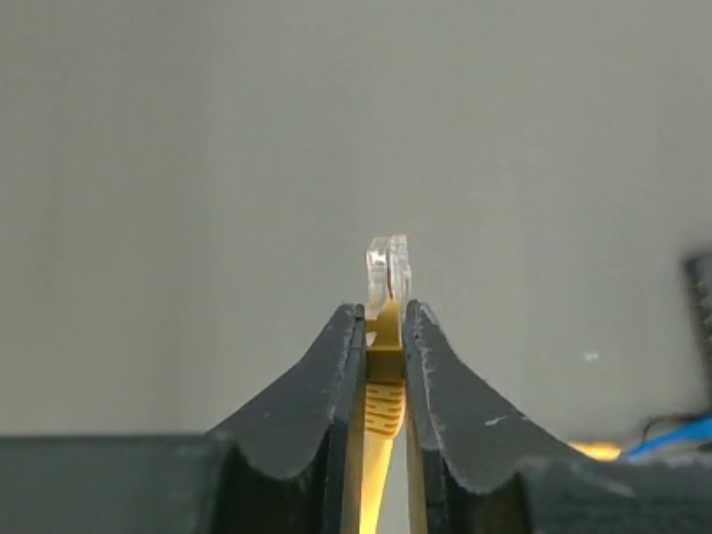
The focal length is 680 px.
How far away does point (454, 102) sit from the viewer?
0.56 m

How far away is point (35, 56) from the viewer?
1.770 feet

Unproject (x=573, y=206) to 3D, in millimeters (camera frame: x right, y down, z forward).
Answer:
(179, -50, 554)

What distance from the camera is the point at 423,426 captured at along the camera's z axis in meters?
0.08

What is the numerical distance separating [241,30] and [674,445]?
481 mm

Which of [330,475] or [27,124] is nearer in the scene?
[330,475]

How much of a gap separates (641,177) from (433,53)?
0.20m

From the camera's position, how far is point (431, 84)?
0.56 metres

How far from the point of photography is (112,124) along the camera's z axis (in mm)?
536

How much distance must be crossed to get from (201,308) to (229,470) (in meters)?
0.49

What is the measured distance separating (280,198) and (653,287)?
31.2 cm

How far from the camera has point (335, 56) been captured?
1.830 feet

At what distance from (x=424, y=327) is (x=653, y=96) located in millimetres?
533

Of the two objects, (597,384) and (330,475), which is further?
(597,384)

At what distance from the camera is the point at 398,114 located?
21.82 inches

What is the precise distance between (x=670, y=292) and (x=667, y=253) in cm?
3.2

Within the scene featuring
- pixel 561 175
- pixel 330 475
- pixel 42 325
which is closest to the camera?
pixel 330 475

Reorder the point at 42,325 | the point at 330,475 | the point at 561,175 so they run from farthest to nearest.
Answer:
the point at 561,175
the point at 42,325
the point at 330,475

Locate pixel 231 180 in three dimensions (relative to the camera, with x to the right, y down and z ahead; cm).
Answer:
(-9.8, -6.8, 53.7)

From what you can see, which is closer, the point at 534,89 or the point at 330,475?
the point at 330,475

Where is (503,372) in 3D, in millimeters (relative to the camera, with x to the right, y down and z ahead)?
(115, 82, 532)

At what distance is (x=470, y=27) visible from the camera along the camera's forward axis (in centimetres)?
57.0

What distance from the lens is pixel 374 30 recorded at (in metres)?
0.56
